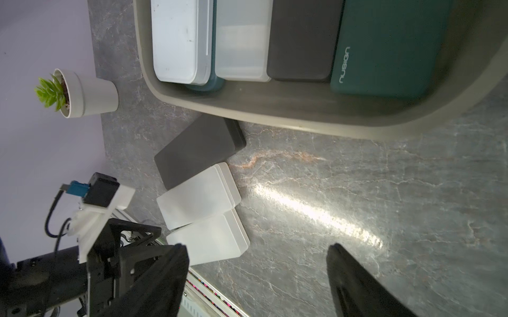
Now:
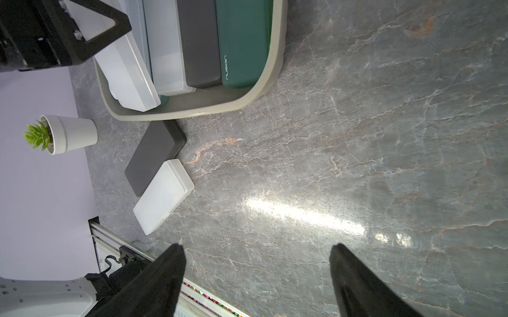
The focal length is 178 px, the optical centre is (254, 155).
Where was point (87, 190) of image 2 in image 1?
[99, 158]
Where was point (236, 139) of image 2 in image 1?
[316, 156]
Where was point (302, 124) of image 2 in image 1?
[434, 166]
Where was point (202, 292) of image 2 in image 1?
[222, 299]
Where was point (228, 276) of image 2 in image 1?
[262, 297]
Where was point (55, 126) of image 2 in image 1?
[73, 85]
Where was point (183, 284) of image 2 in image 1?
[201, 284]
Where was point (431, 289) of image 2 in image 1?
out of view
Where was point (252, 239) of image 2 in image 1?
[307, 273]
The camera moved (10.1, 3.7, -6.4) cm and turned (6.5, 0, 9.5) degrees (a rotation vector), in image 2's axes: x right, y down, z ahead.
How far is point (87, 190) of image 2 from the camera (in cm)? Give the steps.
In image 1: (99, 158)
Lens distortion: small
Without the rotation = (99, 158) rotated by (-6.5, 0, -9.5) degrees = (101, 204)
Shift in x = 101 - 87 = 14 px
Pixels from centre = 101 - 254 = -153 px
Depth = (focal length × move right - pixels from centre × move ahead) / shift = (178 × 10.1 - (-153) × (-6.4)) / 14 = (1797.8 - 979.2) / 14 = 818.6 / 14 = 58.5 cm
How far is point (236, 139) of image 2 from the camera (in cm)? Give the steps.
In image 1: (316, 156)
Lens distortion: small
Without the rotation = (316, 156) rotated by (-6.5, 0, -9.5) degrees = (317, 166)
Shift in x = 317 - 236 = 81 px
Pixels from centre = 317 - 254 = 63 px
Depth = (focal length × move right - pixels from centre × move ahead) / shift = (178 × 10.1 - 63 × (-6.4)) / 81 = (1797.8 - (-403.2)) / 81 = 2201 / 81 = 27.2 cm
